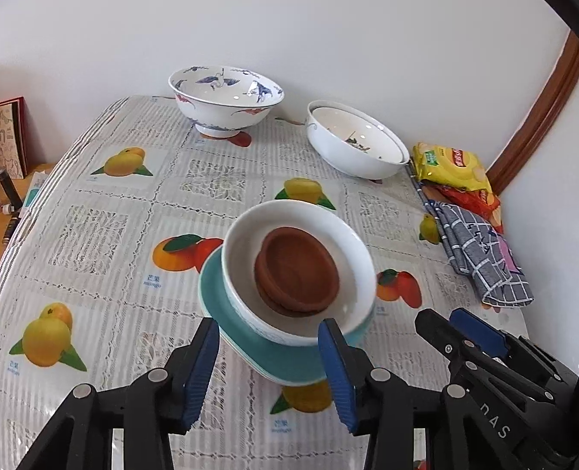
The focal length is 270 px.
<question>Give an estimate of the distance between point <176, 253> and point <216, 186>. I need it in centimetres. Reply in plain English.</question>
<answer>approx 10.6cm</answer>
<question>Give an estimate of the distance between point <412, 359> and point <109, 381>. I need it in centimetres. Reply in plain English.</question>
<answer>approx 30.2cm</answer>
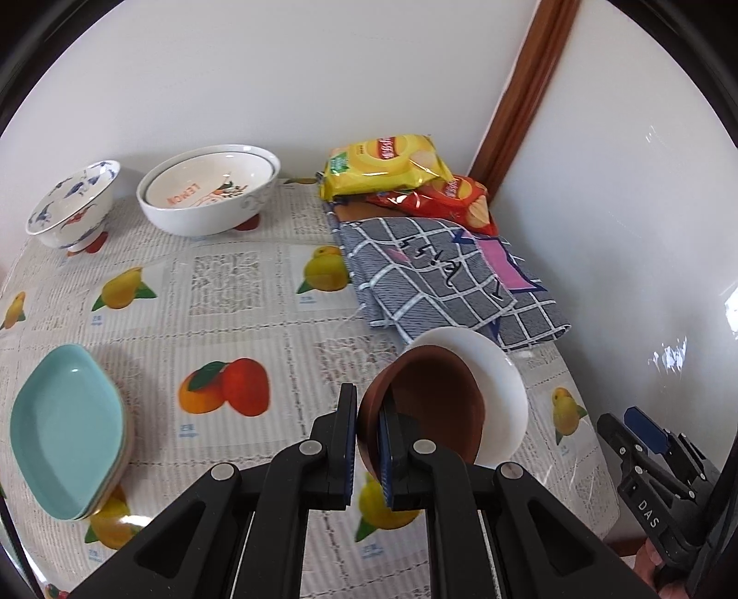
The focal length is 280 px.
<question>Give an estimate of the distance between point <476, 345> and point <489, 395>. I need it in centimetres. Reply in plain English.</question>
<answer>approx 4.7cm</answer>
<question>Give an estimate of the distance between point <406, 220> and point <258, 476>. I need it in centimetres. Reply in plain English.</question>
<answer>approx 32.0cm</answer>
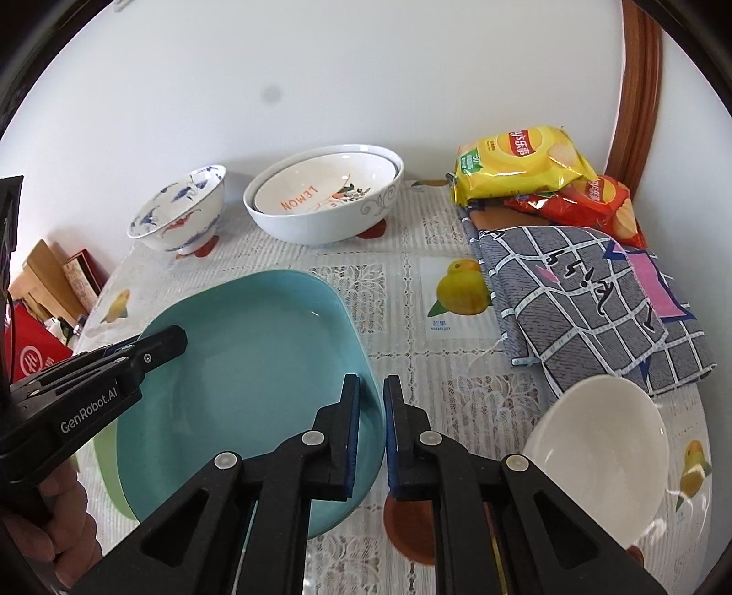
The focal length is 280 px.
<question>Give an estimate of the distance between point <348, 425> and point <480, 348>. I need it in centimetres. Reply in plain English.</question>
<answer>approx 16.9cm</answer>
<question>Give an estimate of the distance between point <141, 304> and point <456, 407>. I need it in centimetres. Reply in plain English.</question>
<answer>approx 41.2cm</answer>
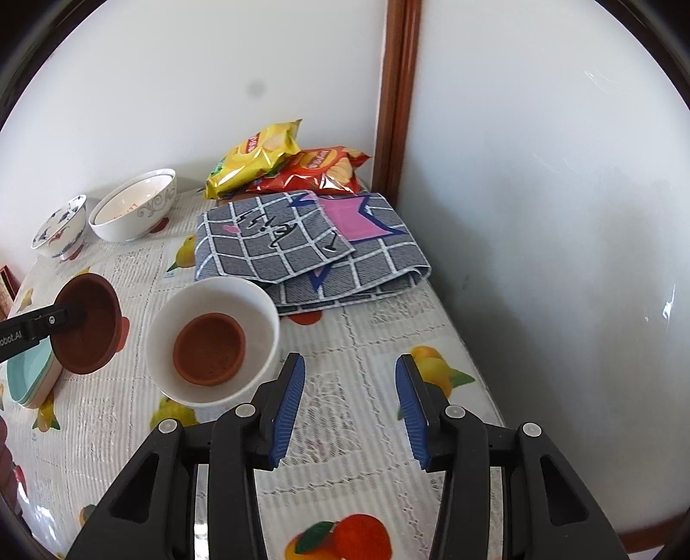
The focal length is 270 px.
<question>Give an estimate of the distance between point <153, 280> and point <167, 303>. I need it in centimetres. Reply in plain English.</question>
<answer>approx 13.9cm</answer>
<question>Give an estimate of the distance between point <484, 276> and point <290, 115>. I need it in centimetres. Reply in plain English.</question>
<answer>approx 47.4cm</answer>
